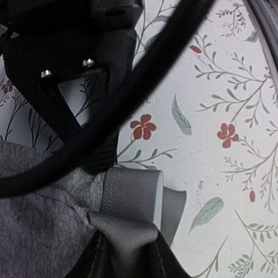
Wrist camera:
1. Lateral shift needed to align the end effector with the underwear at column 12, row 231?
Best guess: 2.7 inches left.
